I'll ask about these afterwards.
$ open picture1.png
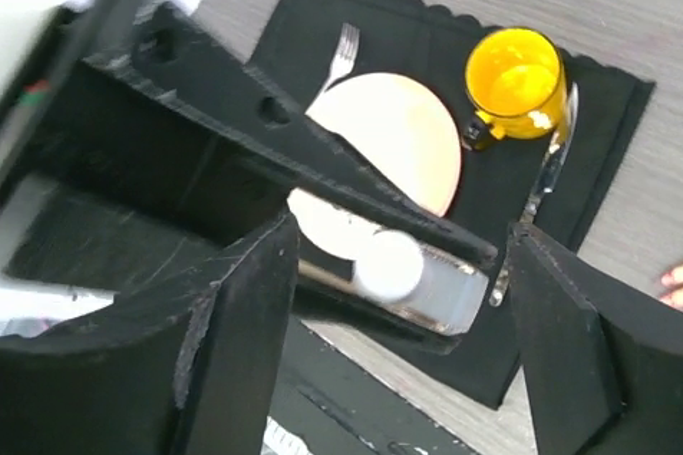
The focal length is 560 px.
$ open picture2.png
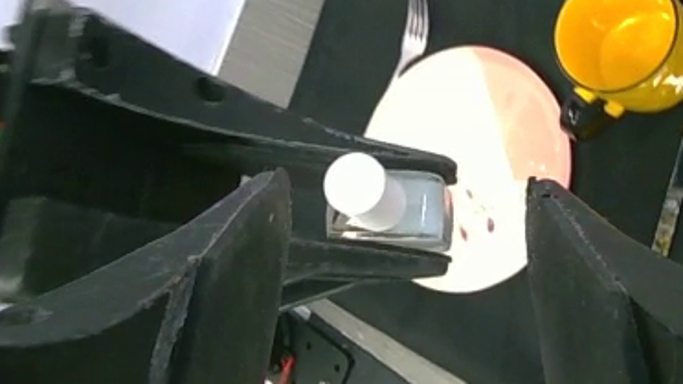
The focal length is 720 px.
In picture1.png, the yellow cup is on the right.
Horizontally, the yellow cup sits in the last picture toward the right.
